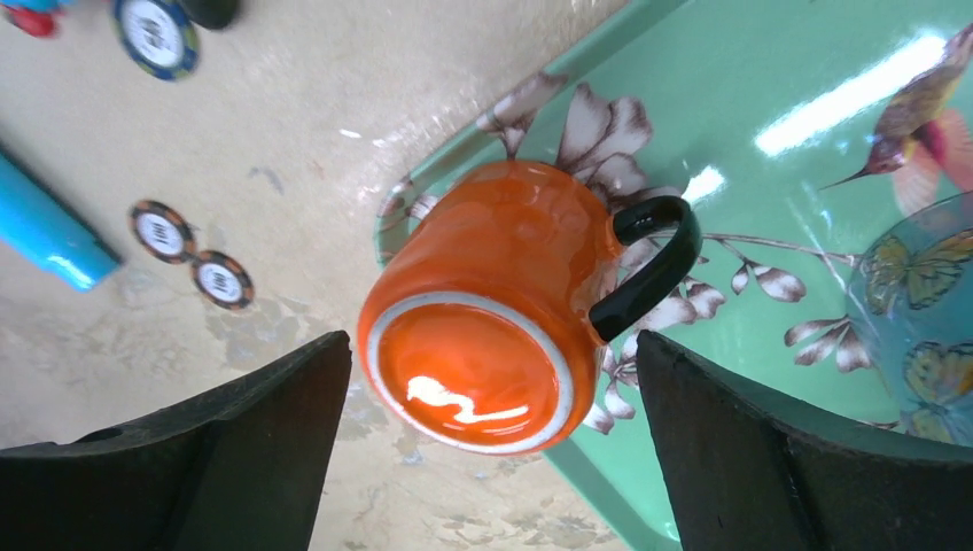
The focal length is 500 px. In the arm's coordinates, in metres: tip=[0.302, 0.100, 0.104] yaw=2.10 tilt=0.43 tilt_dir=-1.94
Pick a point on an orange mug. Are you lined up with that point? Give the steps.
Orange mug: at (488, 326)
Where the gripper would land: (495, 358)
Error right in the picture ≈ -0.001 m
Error up in the picture ≈ 0.011 m
Picture right, in the arm's axes = (cos(yaw), sin(yaw)) = (cos(2.10), sin(2.10)) = (-0.505, 0.863)
Picture up, in the arm's axes = (-sin(yaw), cos(yaw)) = (-0.863, -0.505)
Move = error right × picture right + error up × picture up = -0.001 × (-0.505, 0.863) + 0.011 × (-0.863, -0.505) = (-0.009, -0.006) m
New position = tip + move = (0.302, 0.100) + (-0.009, -0.006) = (0.293, 0.094) m
Distance to move = √((-0.009)² + (-0.006)²) = 0.011 m
Lined up (within 0.02 m)? 0.011 < 0.02, so yes
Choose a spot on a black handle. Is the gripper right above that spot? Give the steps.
Black handle: at (660, 212)
Where the gripper would land: (495, 358)
Error right in the picture ≈ 0.045 m
Error up in the picture ≈ 0.030 m
Picture right, in the arm's axes = (cos(yaw), sin(yaw)) = (cos(2.10), sin(2.10)) = (-0.505, 0.863)
Picture up, in the arm's axes = (-sin(yaw), cos(yaw)) = (-0.863, -0.505)
Move = error right × picture right + error up × picture up = 0.045 × (-0.505, 0.863) + 0.030 × (-0.863, -0.505) = (-0.049, 0.024) m
New position = tip + move = (0.302, 0.100) + (-0.049, 0.024) = (0.253, 0.124) m
Distance to move = √((-0.049)² + 0.024²) = 0.055 m
Lined up (within 0.02 m)? 0.055 ≥ 0.02, so no
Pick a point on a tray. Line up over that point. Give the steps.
Tray: at (764, 79)
Where the gripper would land: (495, 358)
Error right in the picture ≈ 0.074 m
Error up in the picture ≈ 0.075 m
Picture right, in the arm's axes = (cos(yaw), sin(yaw)) = (cos(2.10), sin(2.10)) = (-0.505, 0.863)
Picture up, in the arm's axes = (-sin(yaw), cos(yaw)) = (-0.863, -0.505)
Move = error right × picture right + error up × picture up = 0.074 × (-0.505, 0.863) + 0.075 × (-0.863, -0.505) = (-0.102, 0.026) m
New position = tip + move = (0.302, 0.100) + (-0.102, 0.026) = (0.200, 0.126) m
Distance to move = √((-0.102)² + 0.026²) = 0.105 m
Already lined up (within 0.02 m)? 0.105 ≥ 0.02, so no
